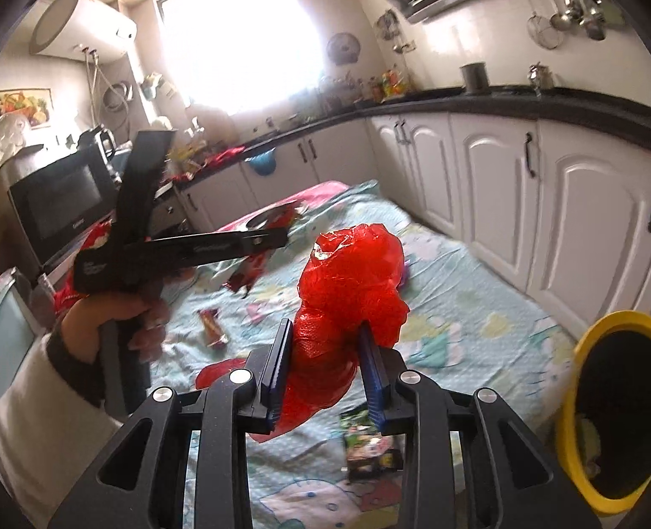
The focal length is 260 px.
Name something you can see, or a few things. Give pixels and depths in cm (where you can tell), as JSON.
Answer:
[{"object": "crumpled red plastic bag", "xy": [353, 282], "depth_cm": 11.7}, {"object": "dark green packet", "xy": [369, 447], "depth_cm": 16.1}, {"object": "yellow-rimmed bin", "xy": [598, 414]}]

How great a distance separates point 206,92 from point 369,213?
1965 millimetres

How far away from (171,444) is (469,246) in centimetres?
119.2

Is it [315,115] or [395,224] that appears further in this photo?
[315,115]

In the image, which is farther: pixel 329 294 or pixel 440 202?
pixel 440 202

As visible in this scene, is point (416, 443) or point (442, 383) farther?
point (442, 383)

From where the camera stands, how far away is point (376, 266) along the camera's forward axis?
0.398 ft

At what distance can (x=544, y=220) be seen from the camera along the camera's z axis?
53.8 cm

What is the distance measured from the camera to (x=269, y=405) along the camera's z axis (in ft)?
0.226

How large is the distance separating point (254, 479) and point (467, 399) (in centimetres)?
21.2

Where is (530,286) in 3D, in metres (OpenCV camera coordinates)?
(0.708, 0.078, 0.688)

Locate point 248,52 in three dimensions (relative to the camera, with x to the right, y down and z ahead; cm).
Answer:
(-62.4, -171.6, 151.7)

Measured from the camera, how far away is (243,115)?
1.765m

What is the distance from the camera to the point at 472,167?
30.80 inches

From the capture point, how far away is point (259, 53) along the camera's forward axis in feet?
5.057

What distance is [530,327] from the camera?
0.204 m

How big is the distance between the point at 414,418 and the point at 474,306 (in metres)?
0.242

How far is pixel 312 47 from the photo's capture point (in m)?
1.585
